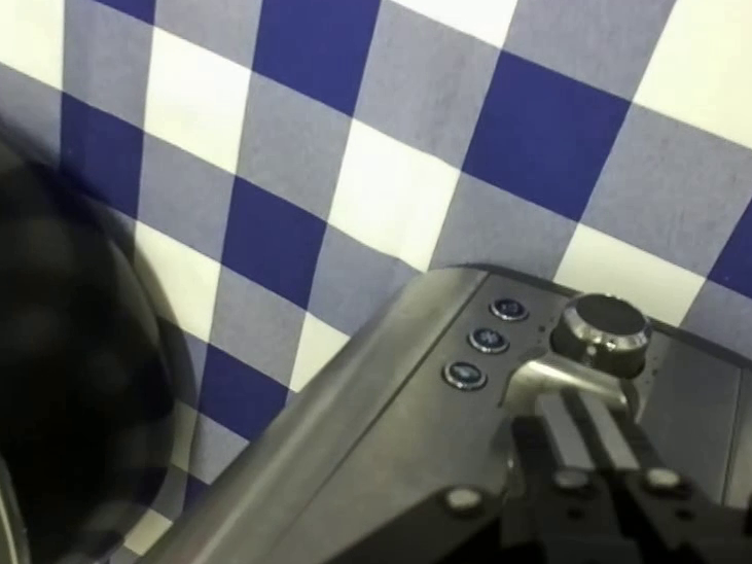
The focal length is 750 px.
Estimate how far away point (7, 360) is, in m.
0.263
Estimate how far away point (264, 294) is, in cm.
32.0
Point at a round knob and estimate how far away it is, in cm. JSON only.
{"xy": [604, 327], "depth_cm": 20.3}
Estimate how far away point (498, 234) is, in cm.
26.4
